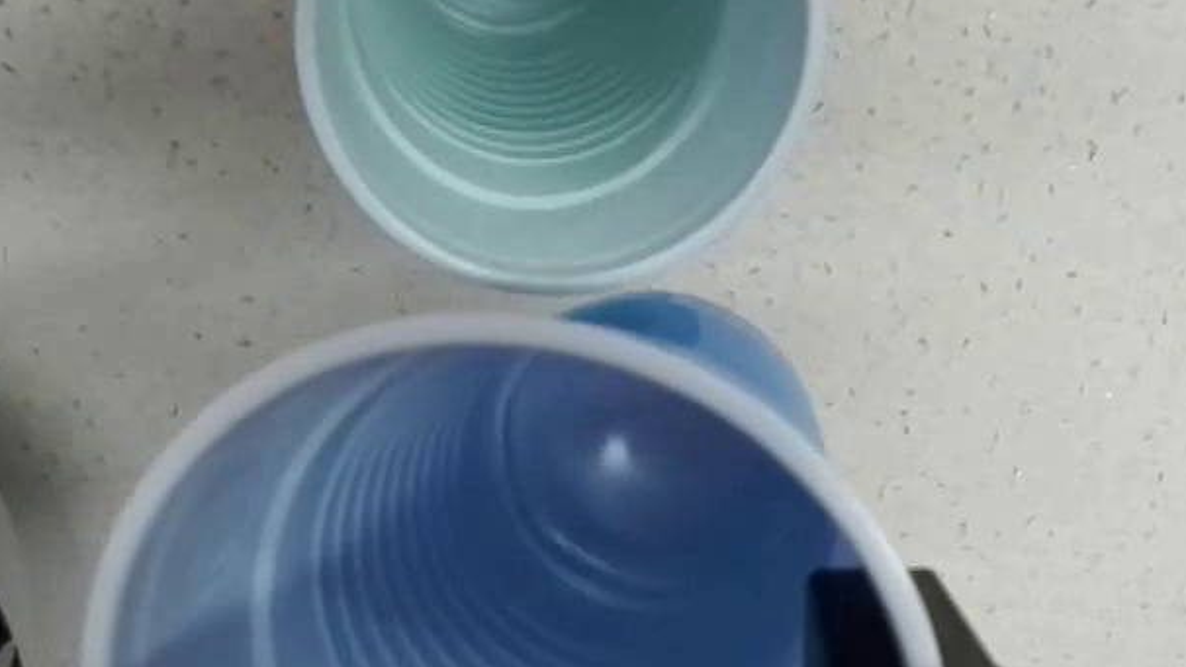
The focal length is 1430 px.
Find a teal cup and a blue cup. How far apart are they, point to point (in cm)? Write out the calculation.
Teal cup: pixel (556, 26), depth ≈ 35.3 cm
Blue cup: pixel (470, 544), depth ≈ 23.7 cm
Offset across the image ≈ 12.7 cm
Depth offset = 35.3 - 23.7 = 11.6 cm
Distance = √(offset across the image² + depth offset²) = √(12.7² + 11.6²) = 17.2 cm
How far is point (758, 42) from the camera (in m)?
0.279
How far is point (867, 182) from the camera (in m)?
0.404
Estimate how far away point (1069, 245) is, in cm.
42.2
